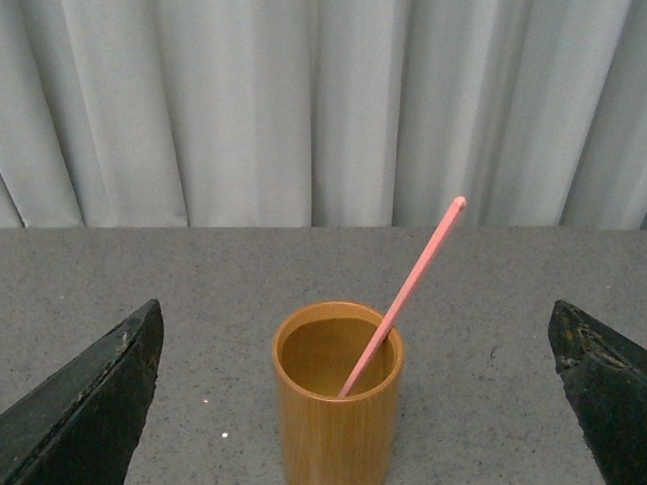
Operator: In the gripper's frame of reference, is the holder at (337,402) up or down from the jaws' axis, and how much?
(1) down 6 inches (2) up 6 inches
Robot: (1)
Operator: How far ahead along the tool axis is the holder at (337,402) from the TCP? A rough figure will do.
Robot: 4 inches
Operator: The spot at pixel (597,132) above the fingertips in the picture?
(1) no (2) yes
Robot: (2)
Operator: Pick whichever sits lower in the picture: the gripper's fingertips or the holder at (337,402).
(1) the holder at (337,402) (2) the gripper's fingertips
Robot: (1)
